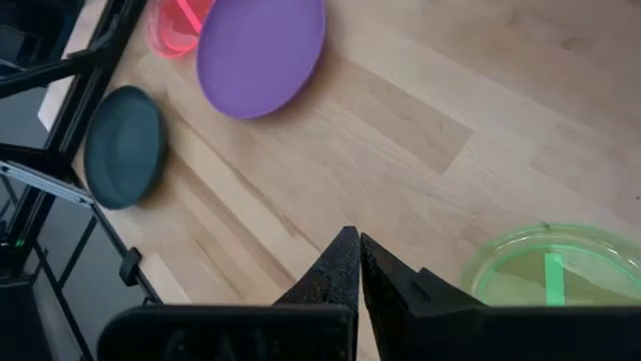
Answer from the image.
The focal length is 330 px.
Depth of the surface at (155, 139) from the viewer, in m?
That's 0.489 metres.
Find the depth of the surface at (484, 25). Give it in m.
0.298 metres or so.
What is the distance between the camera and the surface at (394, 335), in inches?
Close to 2.7 inches.
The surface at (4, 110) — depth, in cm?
Looks like 264.3 centimetres.
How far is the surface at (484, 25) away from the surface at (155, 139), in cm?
I get 45.2 centimetres.
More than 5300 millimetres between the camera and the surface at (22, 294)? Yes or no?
no
